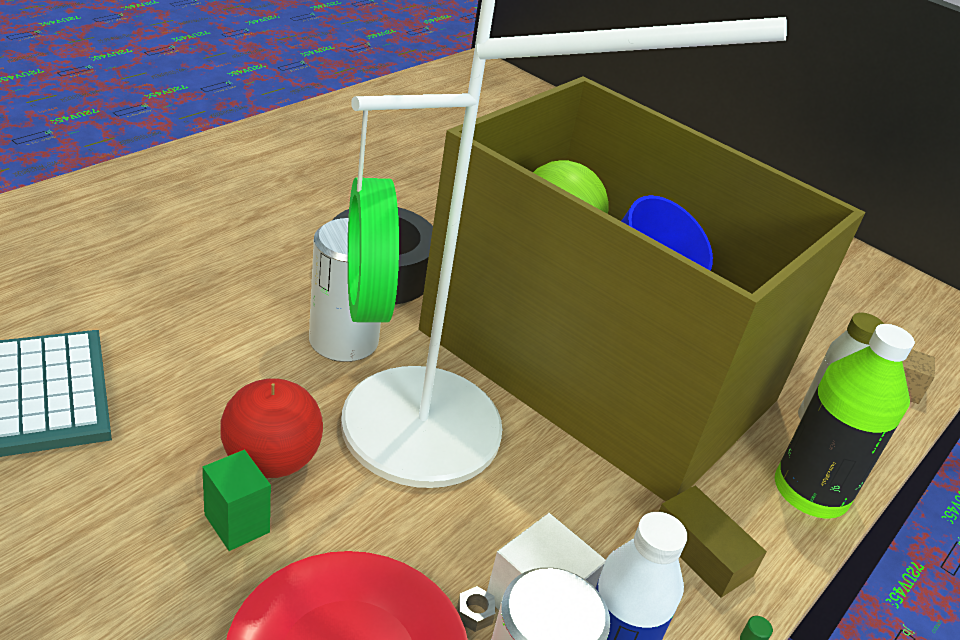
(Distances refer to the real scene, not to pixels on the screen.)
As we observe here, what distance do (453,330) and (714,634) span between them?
14.13 inches

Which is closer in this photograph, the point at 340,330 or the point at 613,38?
the point at 613,38

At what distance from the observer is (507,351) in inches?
34.41

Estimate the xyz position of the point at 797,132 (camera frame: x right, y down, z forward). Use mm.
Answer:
(403, -238, 1217)

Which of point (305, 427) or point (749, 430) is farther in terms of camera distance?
point (749, 430)

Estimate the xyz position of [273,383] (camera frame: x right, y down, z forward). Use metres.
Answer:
(-0.159, 0.049, 0.738)

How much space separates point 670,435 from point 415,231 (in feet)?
1.20

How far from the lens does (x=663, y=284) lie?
72.7cm

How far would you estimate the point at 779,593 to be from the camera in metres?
0.76

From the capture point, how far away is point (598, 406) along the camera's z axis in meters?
0.82

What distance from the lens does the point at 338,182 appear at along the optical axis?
114.0 cm

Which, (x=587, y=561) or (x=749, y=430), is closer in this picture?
(x=587, y=561)

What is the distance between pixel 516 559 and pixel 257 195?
1.933 ft

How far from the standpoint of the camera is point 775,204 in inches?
33.61

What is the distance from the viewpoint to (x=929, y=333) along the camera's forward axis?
1077 millimetres

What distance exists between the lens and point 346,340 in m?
0.87

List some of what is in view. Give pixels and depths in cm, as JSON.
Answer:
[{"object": "bottle", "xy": [644, 579], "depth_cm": 59.1}]

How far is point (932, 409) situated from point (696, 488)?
13.21 inches
